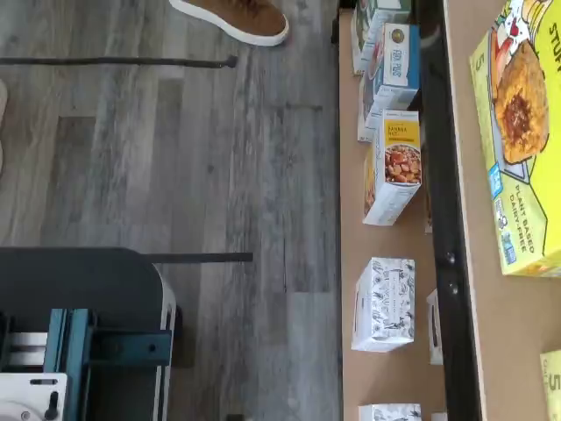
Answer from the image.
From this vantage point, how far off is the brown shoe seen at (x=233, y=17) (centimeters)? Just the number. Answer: 122.0
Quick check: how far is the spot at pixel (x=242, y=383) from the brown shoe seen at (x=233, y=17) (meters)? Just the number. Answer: 0.803
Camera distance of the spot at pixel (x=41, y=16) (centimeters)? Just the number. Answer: 125.6
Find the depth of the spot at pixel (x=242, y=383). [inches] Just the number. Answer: 38.7
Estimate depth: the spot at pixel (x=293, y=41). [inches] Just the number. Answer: 48.7
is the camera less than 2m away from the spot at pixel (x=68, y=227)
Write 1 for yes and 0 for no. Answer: 1
